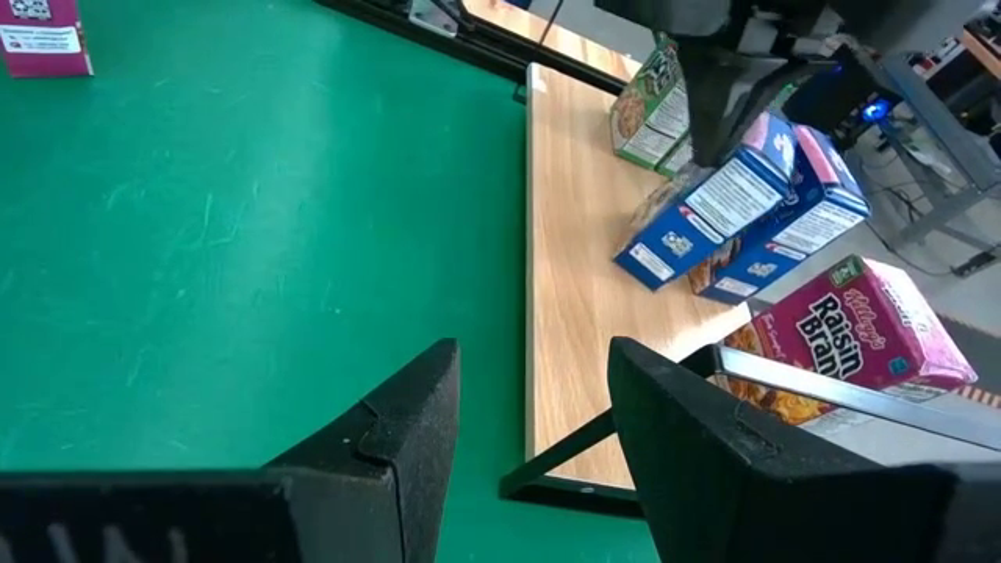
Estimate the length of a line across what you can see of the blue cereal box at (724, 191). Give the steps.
Physical size: about 13.3 cm
Edges: (624, 266), (793, 141)
Apparent size = sqrt((793 - 624)^2 + (266 - 141)^2) = 210 px
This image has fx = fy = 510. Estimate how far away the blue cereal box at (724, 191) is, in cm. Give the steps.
Distance from the camera = focal length * physical size / apparent size = 510 * 13.3 / 210 = 32.3 cm
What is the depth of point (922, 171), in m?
2.79
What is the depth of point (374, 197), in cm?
38.2
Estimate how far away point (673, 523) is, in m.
0.08
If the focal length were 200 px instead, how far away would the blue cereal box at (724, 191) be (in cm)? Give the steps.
Distance from the camera = focal length * physical size / apparent size = 200 * 13.3 / 210 = 12.7 cm
